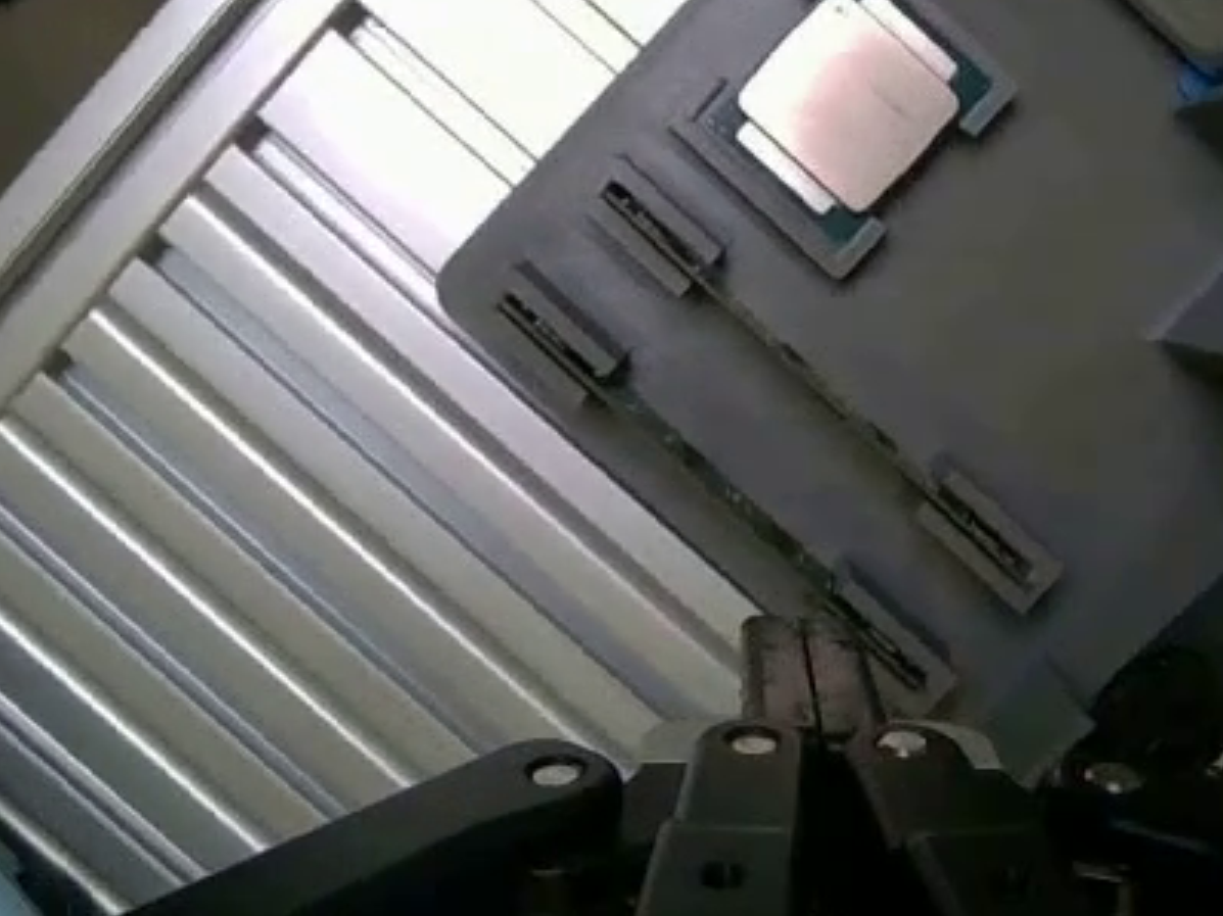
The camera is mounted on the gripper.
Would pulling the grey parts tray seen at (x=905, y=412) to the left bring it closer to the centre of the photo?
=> yes
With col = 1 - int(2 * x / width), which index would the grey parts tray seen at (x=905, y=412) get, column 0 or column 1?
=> column 0
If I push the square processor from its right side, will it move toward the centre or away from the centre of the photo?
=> toward the centre
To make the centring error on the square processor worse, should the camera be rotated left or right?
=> left
